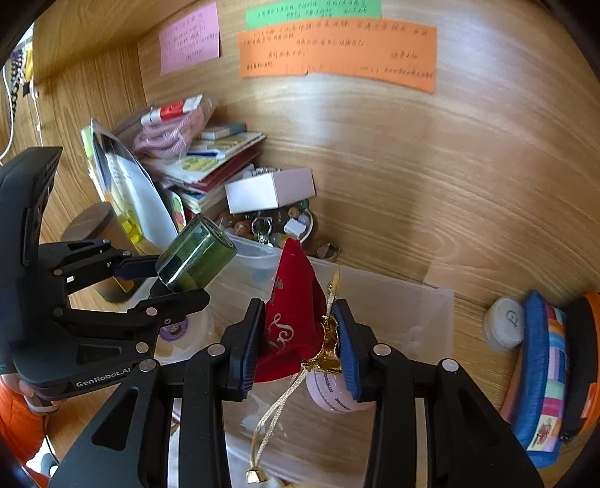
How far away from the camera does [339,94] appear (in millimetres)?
180

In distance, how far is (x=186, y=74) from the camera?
0.24 meters

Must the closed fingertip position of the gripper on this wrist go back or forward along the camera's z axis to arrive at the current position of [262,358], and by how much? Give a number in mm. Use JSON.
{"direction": "back", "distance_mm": 38}

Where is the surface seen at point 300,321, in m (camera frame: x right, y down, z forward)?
(0.002, 0.031, 0.097)

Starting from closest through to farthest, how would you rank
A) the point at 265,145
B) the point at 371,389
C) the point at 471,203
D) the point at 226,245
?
the point at 371,389 < the point at 226,245 < the point at 471,203 < the point at 265,145

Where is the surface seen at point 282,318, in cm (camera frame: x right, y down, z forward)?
(-0.6, 3.0, 9.7)

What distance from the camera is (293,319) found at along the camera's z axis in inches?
3.81

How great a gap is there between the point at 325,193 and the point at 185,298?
0.19m

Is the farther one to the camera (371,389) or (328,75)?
(328,75)

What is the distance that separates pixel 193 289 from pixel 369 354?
12.5 centimetres

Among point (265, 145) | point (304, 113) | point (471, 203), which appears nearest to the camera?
point (471, 203)

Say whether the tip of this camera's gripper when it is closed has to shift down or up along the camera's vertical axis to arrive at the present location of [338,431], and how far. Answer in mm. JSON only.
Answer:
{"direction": "down", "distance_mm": 117}

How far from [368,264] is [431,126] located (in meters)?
0.18

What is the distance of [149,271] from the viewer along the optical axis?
159 mm

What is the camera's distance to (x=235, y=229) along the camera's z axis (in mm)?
243

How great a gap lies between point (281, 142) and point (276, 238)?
0.11 metres

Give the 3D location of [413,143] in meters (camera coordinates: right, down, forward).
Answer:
(0.106, -0.096, 0.174)

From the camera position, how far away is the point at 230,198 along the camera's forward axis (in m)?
0.24

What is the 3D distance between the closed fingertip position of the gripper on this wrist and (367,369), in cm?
6.4

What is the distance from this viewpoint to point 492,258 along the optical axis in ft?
0.60

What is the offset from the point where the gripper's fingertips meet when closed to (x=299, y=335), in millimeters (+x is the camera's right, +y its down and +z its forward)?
(0, 0, -35)

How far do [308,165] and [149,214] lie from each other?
22.6 centimetres

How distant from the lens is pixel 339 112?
0.19 meters

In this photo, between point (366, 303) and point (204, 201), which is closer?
point (366, 303)

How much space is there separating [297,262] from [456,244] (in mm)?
194

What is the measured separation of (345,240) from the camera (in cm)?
28.6

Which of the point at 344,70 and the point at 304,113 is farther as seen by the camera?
the point at 304,113
